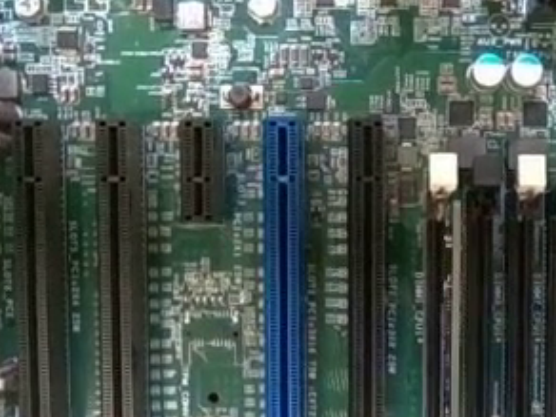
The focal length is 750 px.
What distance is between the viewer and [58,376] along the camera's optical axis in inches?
7.63

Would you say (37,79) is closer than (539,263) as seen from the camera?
No

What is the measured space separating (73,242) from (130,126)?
0.113ft

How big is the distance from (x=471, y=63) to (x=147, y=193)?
8.9cm

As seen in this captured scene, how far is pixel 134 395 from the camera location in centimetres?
18.9

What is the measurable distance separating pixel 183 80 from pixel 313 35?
0.114ft

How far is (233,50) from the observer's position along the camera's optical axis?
198 millimetres

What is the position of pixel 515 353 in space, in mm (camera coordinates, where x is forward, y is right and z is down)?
(181, 59, 36)

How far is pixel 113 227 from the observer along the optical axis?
191mm

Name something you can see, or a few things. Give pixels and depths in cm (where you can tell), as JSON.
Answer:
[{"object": "slim green ram stick", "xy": [454, 402]}, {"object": "green motherboard", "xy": [219, 381], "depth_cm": 19.4}]

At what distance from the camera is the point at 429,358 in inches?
7.32

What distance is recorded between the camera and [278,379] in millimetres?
182

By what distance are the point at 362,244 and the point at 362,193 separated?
0.041 feet

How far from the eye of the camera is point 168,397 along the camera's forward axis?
196 mm

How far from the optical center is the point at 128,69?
20.1 cm

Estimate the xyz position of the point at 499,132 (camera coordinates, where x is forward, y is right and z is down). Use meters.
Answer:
(0.188, 0.056, -0.020)

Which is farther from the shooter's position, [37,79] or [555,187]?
[37,79]
